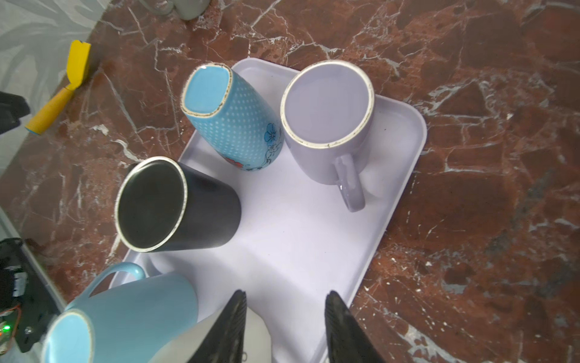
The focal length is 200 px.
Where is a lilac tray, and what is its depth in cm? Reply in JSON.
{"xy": [301, 248], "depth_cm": 22.7}
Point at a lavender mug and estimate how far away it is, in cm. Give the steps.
Pixel: (327, 106)
Endpoints: (284, 130), (367, 137)
Size in pixels = √((367 - 284)² + (137 - 130)²) = 83 px
Real size ≈ 6.6 cm
Depth = focal length · real size / size in pixels = 200 · 6.6 / 83 = 15.9 cm
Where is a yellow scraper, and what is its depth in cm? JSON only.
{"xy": [77, 64], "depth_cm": 41.8}
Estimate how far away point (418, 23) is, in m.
0.25
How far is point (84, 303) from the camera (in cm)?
17.4
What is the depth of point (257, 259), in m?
0.24
